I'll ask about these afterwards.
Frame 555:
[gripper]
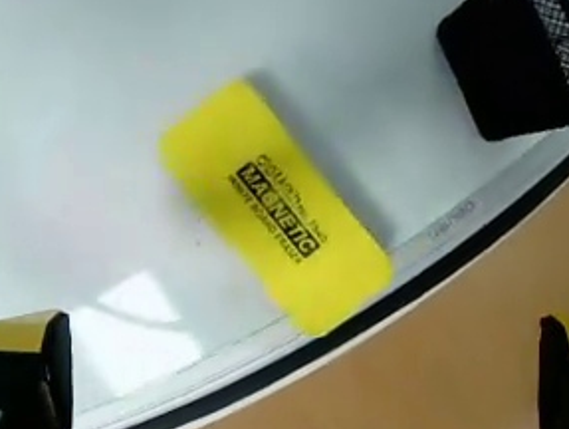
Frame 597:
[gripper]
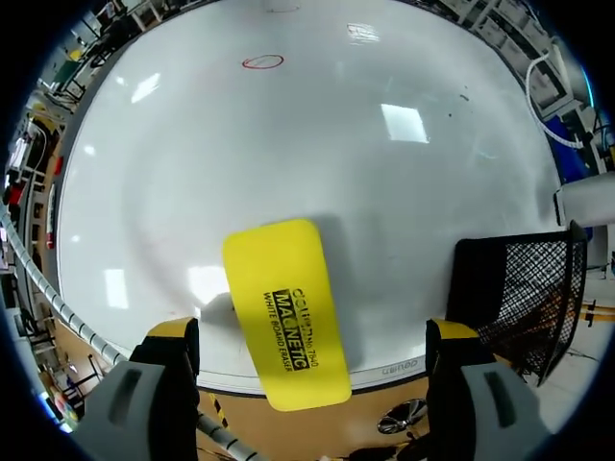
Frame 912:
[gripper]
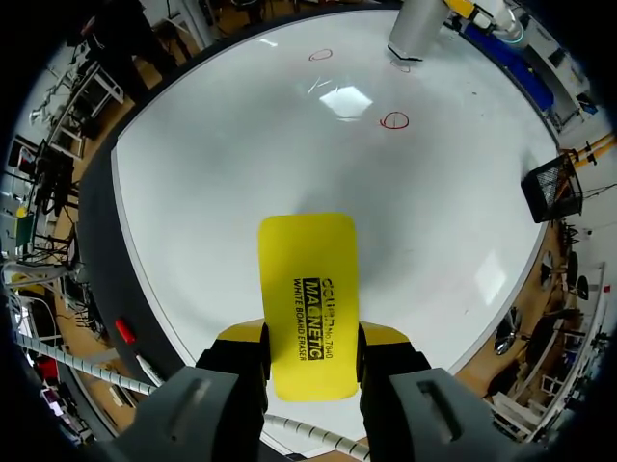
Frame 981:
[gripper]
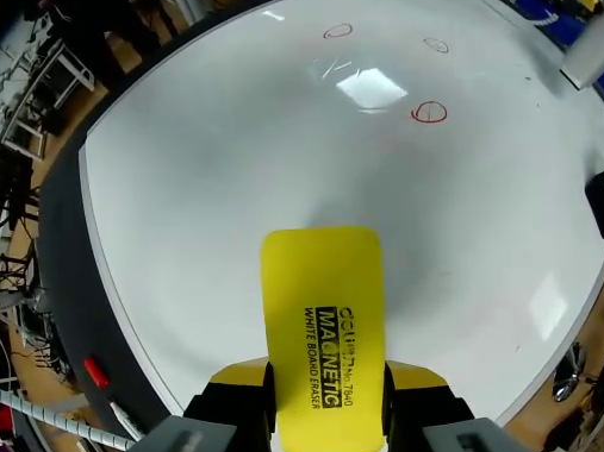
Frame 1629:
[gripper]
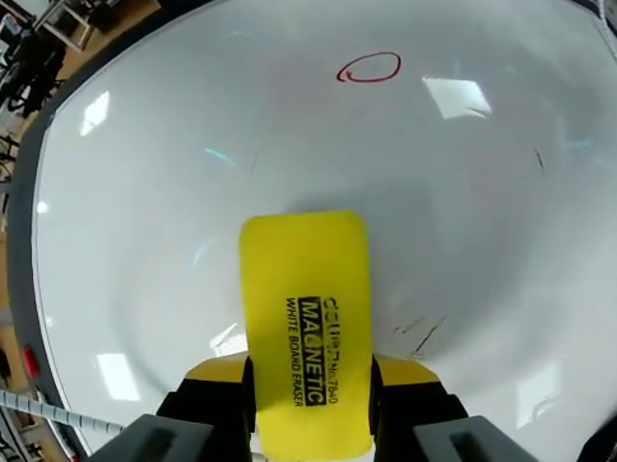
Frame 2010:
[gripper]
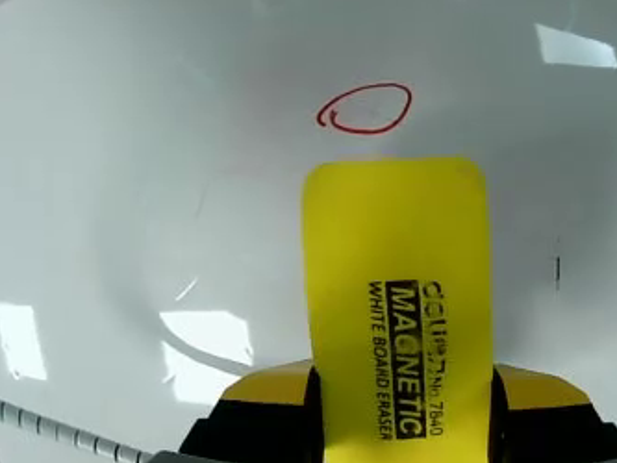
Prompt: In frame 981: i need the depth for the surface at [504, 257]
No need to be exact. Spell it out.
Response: fifteen centimetres

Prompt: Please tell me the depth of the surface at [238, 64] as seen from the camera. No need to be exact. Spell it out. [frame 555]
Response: nineteen centimetres

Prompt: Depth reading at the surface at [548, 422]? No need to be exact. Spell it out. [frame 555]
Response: seven centimetres

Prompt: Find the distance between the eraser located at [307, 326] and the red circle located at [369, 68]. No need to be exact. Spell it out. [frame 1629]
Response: fifteen centimetres

